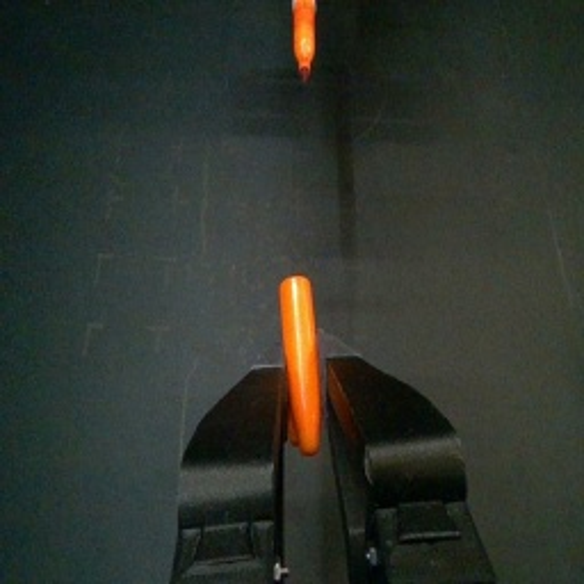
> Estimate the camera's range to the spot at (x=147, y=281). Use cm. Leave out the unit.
26.5
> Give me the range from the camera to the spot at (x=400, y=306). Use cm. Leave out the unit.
26.4
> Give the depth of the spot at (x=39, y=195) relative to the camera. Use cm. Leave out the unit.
28.4
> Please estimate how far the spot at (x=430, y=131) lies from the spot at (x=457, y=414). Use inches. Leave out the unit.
7.2
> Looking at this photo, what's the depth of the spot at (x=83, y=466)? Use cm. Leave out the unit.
22.7
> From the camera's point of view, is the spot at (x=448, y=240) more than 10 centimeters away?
yes
